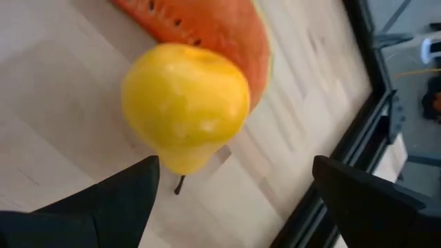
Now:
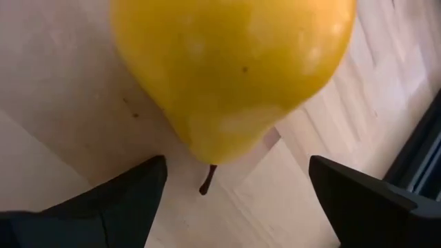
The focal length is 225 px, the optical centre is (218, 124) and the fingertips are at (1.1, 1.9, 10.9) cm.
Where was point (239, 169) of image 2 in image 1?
[201, 177]
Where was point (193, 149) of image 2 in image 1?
[169, 166]
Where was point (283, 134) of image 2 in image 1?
[233, 150]
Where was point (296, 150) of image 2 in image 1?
[244, 161]
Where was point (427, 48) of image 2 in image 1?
[347, 80]
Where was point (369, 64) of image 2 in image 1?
[299, 98]
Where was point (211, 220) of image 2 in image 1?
[182, 211]
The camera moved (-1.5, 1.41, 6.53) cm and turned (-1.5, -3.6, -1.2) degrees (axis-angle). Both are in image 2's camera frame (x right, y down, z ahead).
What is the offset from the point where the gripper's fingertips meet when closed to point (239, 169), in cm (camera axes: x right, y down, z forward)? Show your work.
Match in image 1: (201, 177)
Lens distortion: small
With the camera's turn undone = (201, 177) rotated by (1.5, 3.6, 1.2) degrees = (214, 170)
Shift in x = 214 - 239 = -25 px
Pixels from centre = 214 - 218 = -4 px
Depth = (focal length * move right - pixels from centre * move ahead) / shift = (225 * (-1.5) - (-4) * 6.53) / (-25) = (-337.5 - (-26.12)) / (-25) = -311.38 / (-25) = 12.5 cm
Right of the camera = (x - centre x) * depth / focal length = (239 - 218) * 12.5 / 225 = 1.2 cm
Down from the camera = (y - centre y) * depth / focal length = (169 - 124) * 12.5 / 225 = 2.5 cm
Offset = (right, down, depth) - fingertips = (1.2, 2.5, 12.5) - (1.1, 1.9, 10.9) = (0.1, 0.6, 1.6) cm
If I closed now, would that point be between the fingertips? maybe
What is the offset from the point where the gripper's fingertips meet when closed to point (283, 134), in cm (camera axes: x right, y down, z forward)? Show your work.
Match in image 1: (233, 150)
Lens distortion: small
With the camera's turn undone = (233, 150) rotated by (1.5, 3.6, 1.2) degrees = (247, 145)
Shift in x = 247 - 283 = -36 px
Pixels from centre = 247 - 218 = 29 px
Depth = (focal length * move right - pixels from centre * move ahead) / shift = (225 * (-1.5) - 29 * 6.53) / (-36) = (-337.5 - 189.37) / (-36) = -526.87 / (-36) = 14.6 cm
Right of the camera = (x - centre x) * depth / focal length = (283 - 218) * 14.6 / 225 = 4.2 cm
Down from the camera = (y - centre y) * depth / focal length = (134 - 124) * 14.6 / 225 = 0.6 cm
Offset = (right, down, depth) - fingertips = (4.2, 0.6, 14.6) - (1.1, 1.9, 10.9) = (3.1, -1.3, 3.7) cm
If I closed now, would that point be between the fingertips? no
